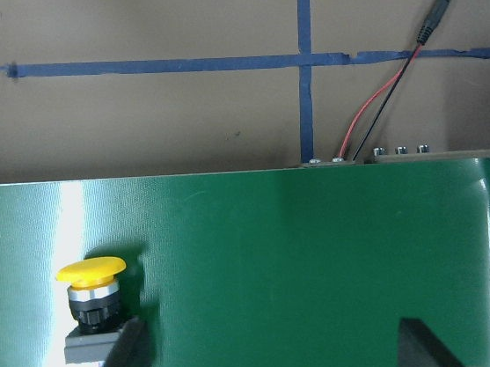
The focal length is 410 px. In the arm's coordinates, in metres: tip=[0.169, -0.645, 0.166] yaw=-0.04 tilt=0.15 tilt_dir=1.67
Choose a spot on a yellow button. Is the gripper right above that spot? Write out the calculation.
Yellow button: at (91, 274)
Going straight down, the gripper lands at: (264, 284)
Offset right in the picture ≈ -0.103 m
Offset up in the picture ≈ 0.010 m
Picture right, in the arm's axes = (cos(yaw), sin(yaw)) = (cos(-0.04), sin(-0.04)) = (0.999, -0.040)
Picture up, in the arm's axes = (-sin(yaw), cos(yaw)) = (0.040, 0.999)
Move = offset right × picture right + offset up × picture up = -0.103 × (0.999, -0.040) + 0.010 × (0.040, 0.999) = (-0.102, 0.014) m
Goal = tip + move = (0.169, -0.645) + (-0.102, 0.014) = (0.067, -0.631) m
Distance to move = √((-0.102)² + 0.014²) = 0.103 m
Lined up (within 0.02 m)? 0.103 ≥ 0.02, so no
